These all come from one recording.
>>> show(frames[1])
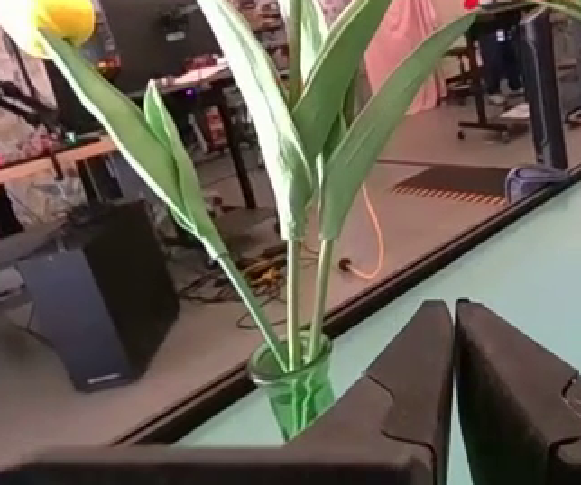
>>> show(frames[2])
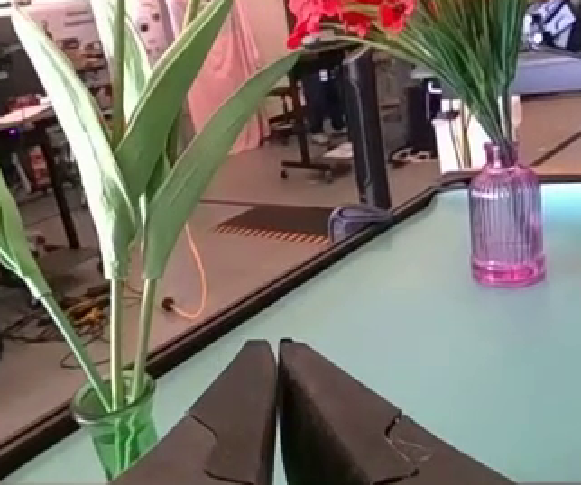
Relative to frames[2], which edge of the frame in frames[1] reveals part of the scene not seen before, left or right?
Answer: left
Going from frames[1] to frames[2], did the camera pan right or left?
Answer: right
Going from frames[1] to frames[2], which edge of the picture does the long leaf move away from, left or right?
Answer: right
